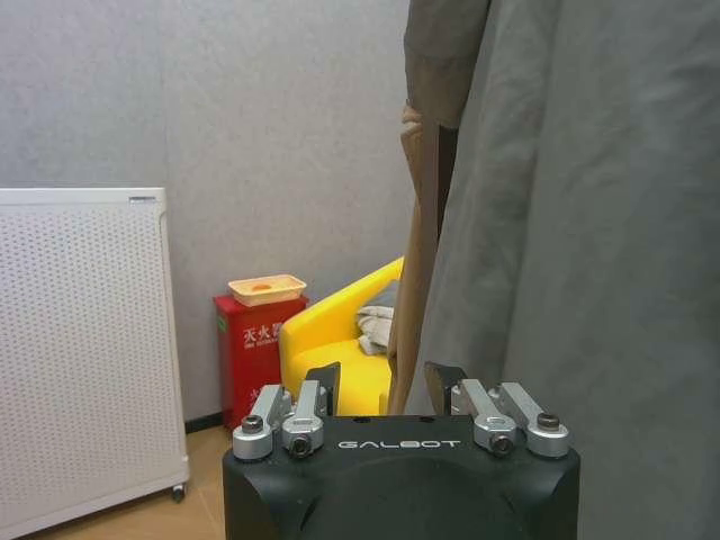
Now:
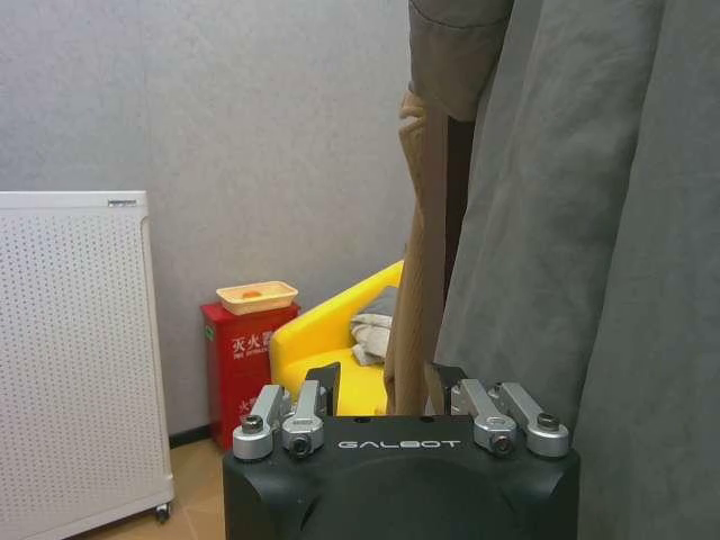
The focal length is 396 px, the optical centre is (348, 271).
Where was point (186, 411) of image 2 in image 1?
[200, 398]
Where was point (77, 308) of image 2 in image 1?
[100, 298]
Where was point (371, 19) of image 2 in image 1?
[378, 21]
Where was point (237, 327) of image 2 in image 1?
[249, 319]
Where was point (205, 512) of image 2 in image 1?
[218, 493]
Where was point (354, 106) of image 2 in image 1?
[361, 105]
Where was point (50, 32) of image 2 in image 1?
[74, 37]
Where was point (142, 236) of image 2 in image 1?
[160, 231]
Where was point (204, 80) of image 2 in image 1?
[217, 81]
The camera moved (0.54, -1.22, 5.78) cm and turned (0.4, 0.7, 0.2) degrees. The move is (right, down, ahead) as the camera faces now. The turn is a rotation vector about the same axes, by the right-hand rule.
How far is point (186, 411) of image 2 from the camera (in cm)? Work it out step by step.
Match in image 1: (200, 398)
Lens distortion: small
Corrected for the turn = (200, 398) rotated by (-0.4, -0.7, -0.2) degrees = (195, 402)
Shift in x = 195 - 186 = 9 px, too small to triangulate
Depth by eye ≈ 149.1 cm
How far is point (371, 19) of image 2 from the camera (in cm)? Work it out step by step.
Match in image 1: (378, 21)
Lens distortion: small
Corrected for the turn = (378, 21) rotated by (-0.4, -0.7, -0.2) degrees = (372, 25)
Shift in y = 25 - 19 = 6 px, too small to triangulate
Depth by eye ≈ 159.0 cm
